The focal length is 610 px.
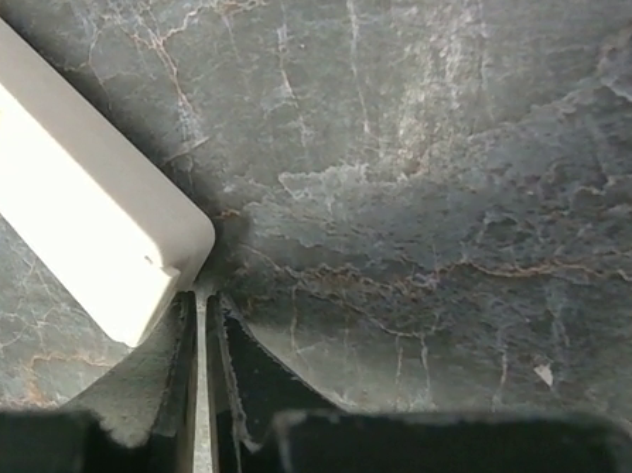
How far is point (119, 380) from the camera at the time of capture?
8.7 centimetres

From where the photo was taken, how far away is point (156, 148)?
5.70 inches

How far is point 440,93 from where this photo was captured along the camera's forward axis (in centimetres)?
10.9

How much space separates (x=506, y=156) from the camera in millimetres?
107

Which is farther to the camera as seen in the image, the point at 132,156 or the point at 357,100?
the point at 132,156

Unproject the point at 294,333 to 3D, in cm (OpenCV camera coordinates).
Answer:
(-0.5, 2.2, 14.2)

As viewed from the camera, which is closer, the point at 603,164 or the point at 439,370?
the point at 603,164

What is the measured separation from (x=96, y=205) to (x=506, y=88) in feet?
0.278

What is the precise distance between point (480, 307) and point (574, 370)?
18 millimetres

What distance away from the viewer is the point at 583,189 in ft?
0.339

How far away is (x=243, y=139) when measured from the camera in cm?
13.1

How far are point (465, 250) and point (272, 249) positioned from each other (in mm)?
42

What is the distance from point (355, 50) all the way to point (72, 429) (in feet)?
0.305

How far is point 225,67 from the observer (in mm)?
127

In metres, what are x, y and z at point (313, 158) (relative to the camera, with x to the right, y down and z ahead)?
(-0.001, -0.016, 0.125)

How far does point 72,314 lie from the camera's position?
18.7 cm

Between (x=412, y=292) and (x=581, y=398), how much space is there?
0.109 ft

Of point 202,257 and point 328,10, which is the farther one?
point 202,257

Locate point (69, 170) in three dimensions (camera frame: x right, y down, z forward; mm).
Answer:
(-56, -15, 132)

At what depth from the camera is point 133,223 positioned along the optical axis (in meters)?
0.127

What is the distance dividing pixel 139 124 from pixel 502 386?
3.85 inches
